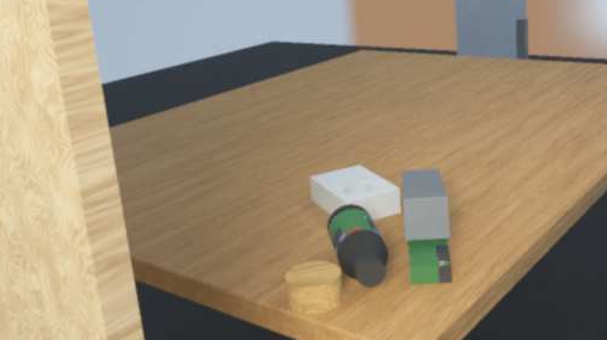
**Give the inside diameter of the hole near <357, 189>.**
about 3.8 cm

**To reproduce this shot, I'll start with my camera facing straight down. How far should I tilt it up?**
about 71 deg

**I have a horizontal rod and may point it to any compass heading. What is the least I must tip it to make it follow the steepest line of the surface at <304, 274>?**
about 0 deg

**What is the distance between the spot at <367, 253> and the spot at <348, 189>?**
about 21.6 cm

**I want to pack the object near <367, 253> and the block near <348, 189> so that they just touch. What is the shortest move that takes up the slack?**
about 5.4 cm

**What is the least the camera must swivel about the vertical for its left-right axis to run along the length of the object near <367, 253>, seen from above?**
about 83 deg

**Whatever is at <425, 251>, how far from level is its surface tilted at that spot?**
about 0 deg

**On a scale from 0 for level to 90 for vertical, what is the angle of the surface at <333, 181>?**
about 0 deg

